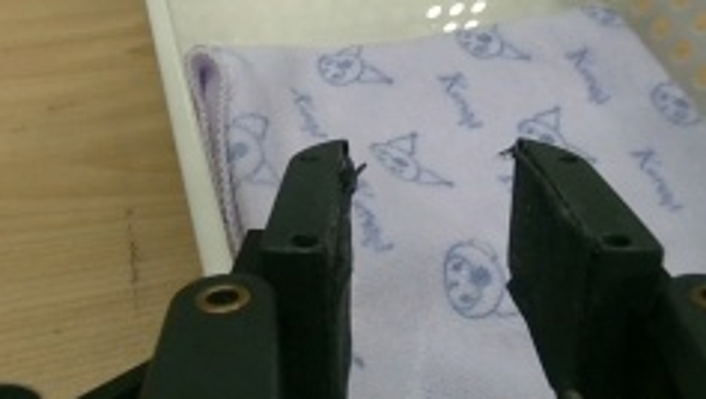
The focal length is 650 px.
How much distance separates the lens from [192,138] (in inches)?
5.75

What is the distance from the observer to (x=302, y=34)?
28.3cm

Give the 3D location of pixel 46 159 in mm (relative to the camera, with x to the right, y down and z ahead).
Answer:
(-112, -15, 235)

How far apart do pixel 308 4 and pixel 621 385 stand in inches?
9.76

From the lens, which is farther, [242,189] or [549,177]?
[242,189]

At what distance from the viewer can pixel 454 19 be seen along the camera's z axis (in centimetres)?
30.1

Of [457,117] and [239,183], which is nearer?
[239,183]

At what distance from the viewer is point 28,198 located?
0.226 m

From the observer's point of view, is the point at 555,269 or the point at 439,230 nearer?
the point at 555,269

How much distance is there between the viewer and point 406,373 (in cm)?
16.9

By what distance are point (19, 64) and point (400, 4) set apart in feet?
0.551

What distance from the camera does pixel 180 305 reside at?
70mm

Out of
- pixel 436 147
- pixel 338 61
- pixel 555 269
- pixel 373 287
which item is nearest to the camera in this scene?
pixel 555 269

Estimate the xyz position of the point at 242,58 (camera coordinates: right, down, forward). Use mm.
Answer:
(-36, -47, 211)

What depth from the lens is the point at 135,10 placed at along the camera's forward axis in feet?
0.931

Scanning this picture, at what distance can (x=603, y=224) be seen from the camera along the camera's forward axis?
0.255 feet

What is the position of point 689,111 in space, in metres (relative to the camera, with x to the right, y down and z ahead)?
(0.127, -0.033, 0.239)

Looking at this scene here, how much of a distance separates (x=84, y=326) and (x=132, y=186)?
2.09 inches

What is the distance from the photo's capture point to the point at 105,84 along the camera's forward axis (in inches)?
10.16

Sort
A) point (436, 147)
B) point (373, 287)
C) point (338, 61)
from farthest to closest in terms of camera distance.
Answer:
point (338, 61)
point (436, 147)
point (373, 287)

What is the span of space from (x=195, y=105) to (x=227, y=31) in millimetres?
101

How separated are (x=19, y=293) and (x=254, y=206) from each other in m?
0.089
